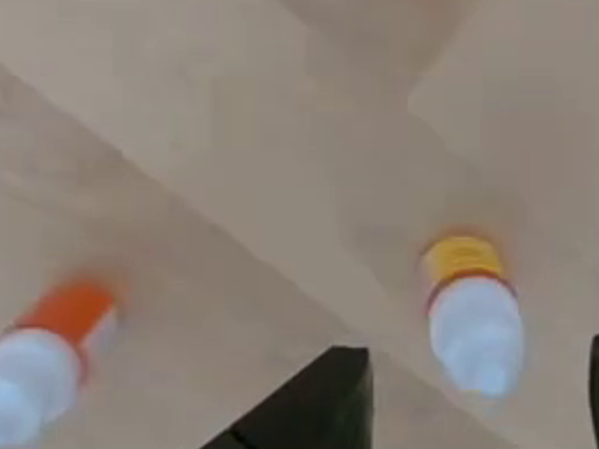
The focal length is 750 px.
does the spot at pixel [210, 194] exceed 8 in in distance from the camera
no

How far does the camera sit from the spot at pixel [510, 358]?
13 cm

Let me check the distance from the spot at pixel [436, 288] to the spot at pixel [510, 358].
3 cm

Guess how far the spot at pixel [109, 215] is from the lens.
17 cm

